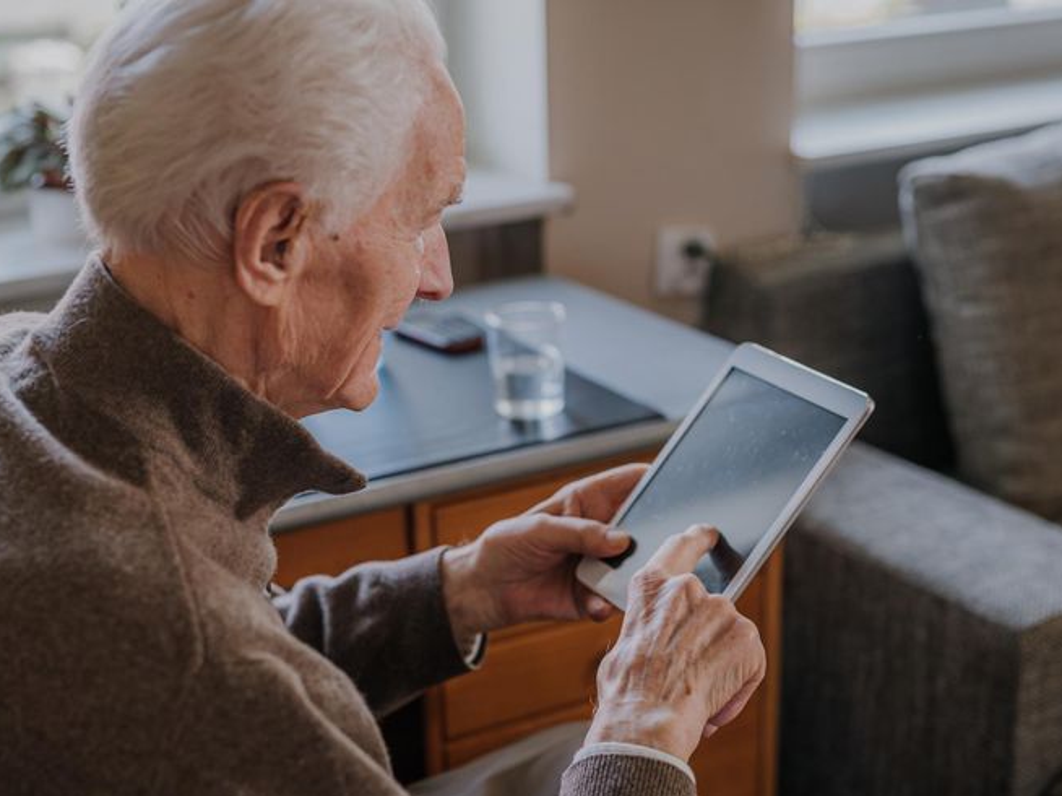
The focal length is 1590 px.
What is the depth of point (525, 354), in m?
1.552
